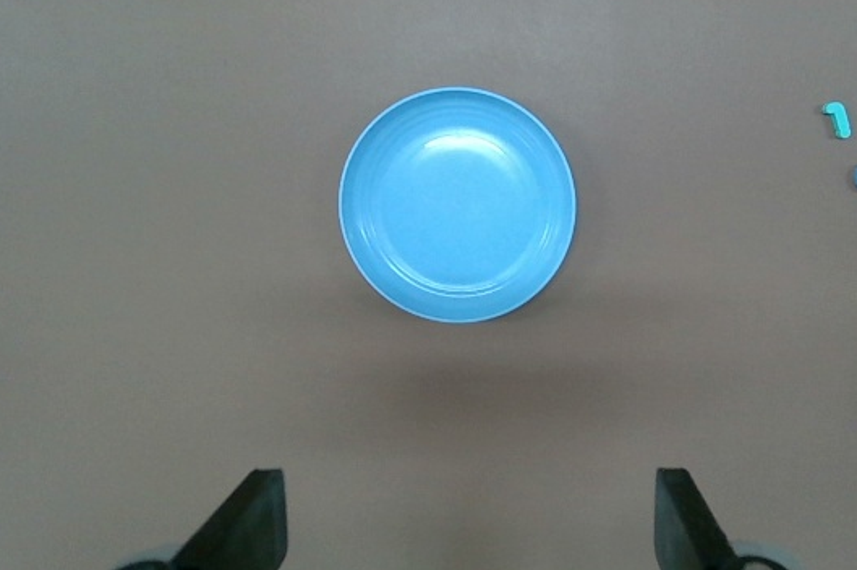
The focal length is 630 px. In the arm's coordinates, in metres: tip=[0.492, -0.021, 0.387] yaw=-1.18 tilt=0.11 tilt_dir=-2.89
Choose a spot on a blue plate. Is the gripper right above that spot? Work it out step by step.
Blue plate: pixel (459, 190)
Spot straight below the gripper: (506, 230)
Error right in the picture ~ -0.040 m
Error up in the picture ~ 0.035 m
Picture right, in the arm's axes = (cos(yaw), sin(yaw)) = (cos(-1.18), sin(-1.18)) = (0.381, -0.925)
Picture up, in the arm's axes = (-sin(yaw), cos(yaw)) = (0.925, 0.381)
Move = error right * picture right + error up * picture up = -0.040 * (0.381, -0.925) + 0.035 * (0.925, 0.381) = (0.017, 0.050) m
Target = tip + move = (0.492, -0.021) + (0.017, 0.050) = (0.509, 0.029) m
Length of the move = sqrt(0.017**2 + 0.050**2) = 0.053 m
Lined up (within 0.02 m)? 0.053 >= 0.02, so no
